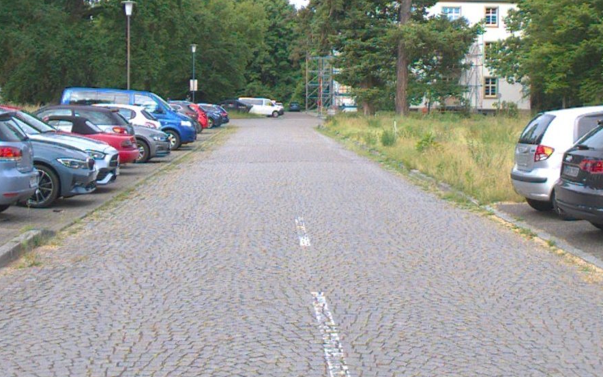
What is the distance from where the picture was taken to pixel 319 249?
39.4 ft

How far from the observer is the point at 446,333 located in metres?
7.70

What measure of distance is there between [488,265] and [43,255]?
183 inches

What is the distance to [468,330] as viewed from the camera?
7801mm

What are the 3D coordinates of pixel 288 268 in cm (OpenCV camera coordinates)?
(-13, 73, 1073)

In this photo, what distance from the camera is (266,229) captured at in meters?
14.0

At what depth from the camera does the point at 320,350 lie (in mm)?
7186

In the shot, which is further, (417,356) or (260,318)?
(260,318)

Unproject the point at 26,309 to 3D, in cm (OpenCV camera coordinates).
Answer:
(-220, 92, 887)

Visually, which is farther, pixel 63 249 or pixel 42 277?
pixel 63 249

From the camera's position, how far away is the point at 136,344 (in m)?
7.36

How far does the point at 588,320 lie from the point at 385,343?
1.85 metres

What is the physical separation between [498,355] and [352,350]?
0.96 meters

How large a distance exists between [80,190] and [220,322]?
9.27m

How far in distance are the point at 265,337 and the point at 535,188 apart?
28.3 feet

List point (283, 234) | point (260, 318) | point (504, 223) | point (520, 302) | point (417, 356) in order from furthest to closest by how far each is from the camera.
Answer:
point (504, 223) > point (283, 234) > point (520, 302) > point (260, 318) > point (417, 356)

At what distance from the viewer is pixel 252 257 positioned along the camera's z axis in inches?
450

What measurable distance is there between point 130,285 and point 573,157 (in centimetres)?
564

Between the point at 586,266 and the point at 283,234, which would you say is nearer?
the point at 586,266

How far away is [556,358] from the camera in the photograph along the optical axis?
714 centimetres

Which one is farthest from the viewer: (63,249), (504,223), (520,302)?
(504,223)

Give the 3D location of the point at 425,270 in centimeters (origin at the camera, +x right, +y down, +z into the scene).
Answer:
(118, 74, 1056)

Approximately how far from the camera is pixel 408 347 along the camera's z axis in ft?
23.8
